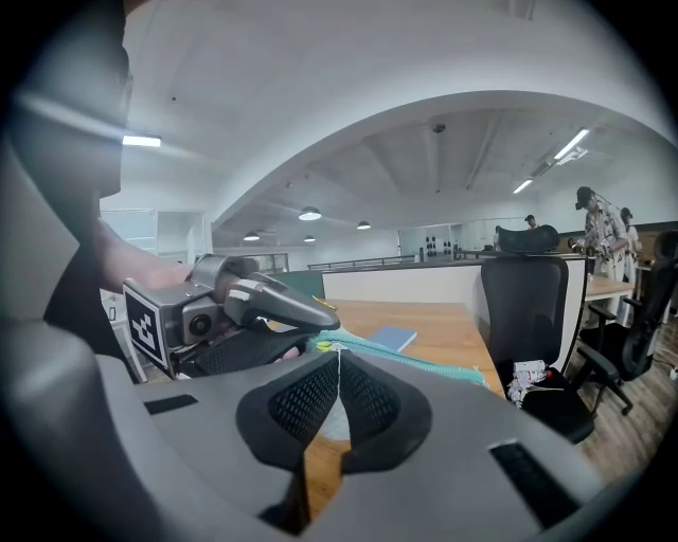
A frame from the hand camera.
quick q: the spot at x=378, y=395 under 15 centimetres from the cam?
Yes.
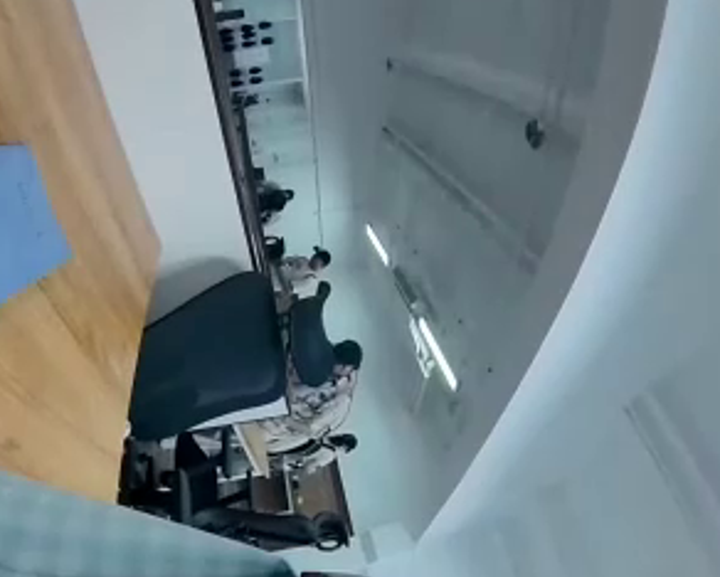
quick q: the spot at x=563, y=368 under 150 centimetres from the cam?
No.
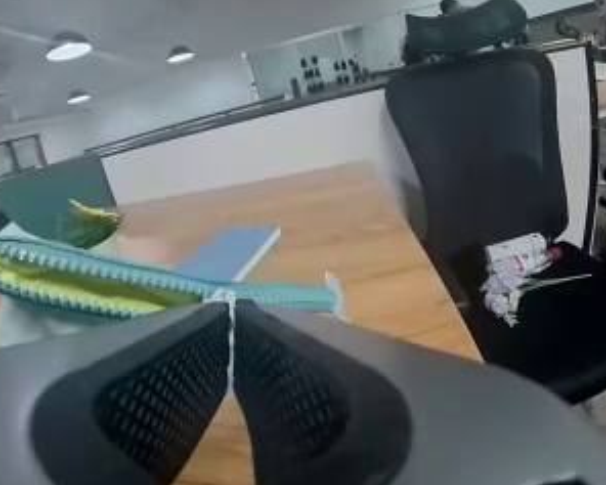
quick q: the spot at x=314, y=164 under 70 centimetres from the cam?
No.
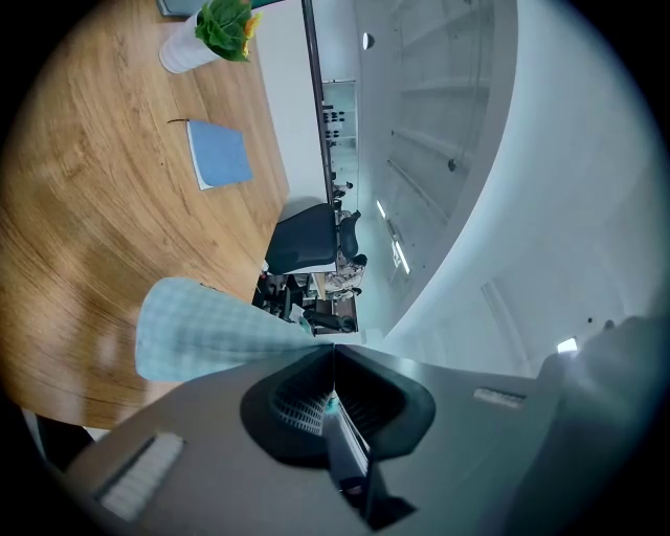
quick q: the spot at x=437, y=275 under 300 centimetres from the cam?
Yes.
